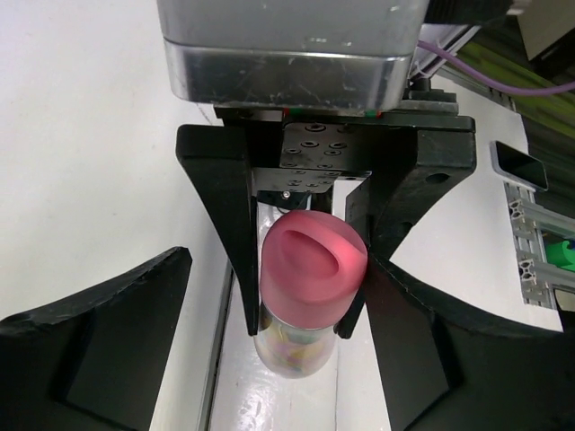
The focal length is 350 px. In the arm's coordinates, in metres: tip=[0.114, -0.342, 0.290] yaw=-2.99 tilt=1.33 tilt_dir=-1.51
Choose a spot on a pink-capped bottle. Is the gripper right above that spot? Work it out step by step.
Pink-capped bottle: at (314, 255)
Spot straight below the gripper: (273, 258)
Offset right in the picture: about 0.009 m
Offset up in the picture: about -0.004 m
Picture right, in the arm's axes = (cos(yaw), sin(yaw)) = (cos(-2.99), sin(-2.99)) = (-0.989, -0.151)
Picture up, in the arm's axes = (-sin(yaw), cos(yaw)) = (0.151, -0.989)
Move = offset right * picture right + offset up * picture up = 0.009 * (-0.989, -0.151) + (-0.004) * (0.151, -0.989) = (-0.010, 0.003) m
New position = tip + move = (0.114, -0.342) + (-0.010, 0.003) = (0.104, -0.339) m
Length of the move = sqrt((-0.010)^2 + 0.003^2) = 0.010 m
Lined up (within 0.02 m)? 0.010 < 0.02, so yes
